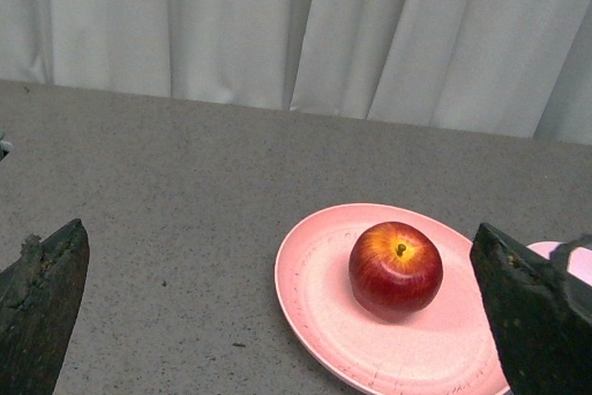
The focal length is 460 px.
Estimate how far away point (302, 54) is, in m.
0.696
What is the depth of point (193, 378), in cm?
37.0
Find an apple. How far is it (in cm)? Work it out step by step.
Pixel: (397, 273)
Opposite edges: (395, 222), (395, 319)
Size in pixels = 319 - 222 = 97 px
Real size ≈ 8.4 cm
Distance = focal length × real size / size in pixels = 460 × 8.4 / 97 = 39.8 cm
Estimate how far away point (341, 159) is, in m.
0.651
